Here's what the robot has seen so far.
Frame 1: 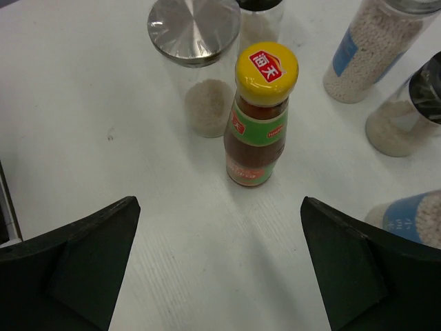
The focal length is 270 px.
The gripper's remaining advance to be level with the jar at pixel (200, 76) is 10 cm.
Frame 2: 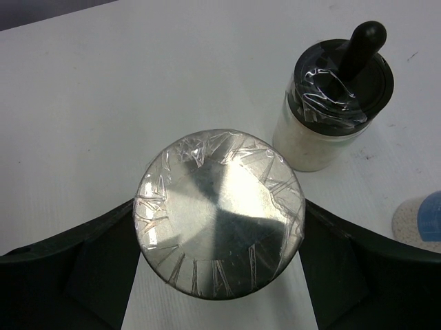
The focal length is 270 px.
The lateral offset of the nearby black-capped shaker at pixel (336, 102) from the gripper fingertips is 7 cm to the right.
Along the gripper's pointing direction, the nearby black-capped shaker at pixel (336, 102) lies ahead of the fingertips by 5 cm.
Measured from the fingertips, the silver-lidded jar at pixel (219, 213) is 5 cm away.
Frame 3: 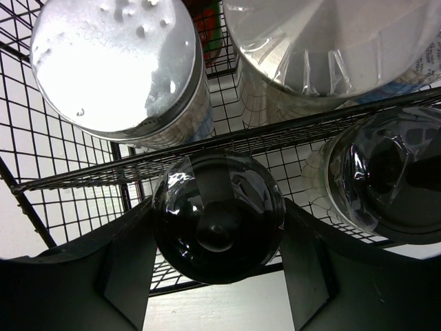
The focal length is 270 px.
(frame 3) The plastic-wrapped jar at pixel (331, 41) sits 10 cm from the gripper's fingertips.
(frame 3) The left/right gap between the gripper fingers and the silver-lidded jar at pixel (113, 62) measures 3 cm to the left.
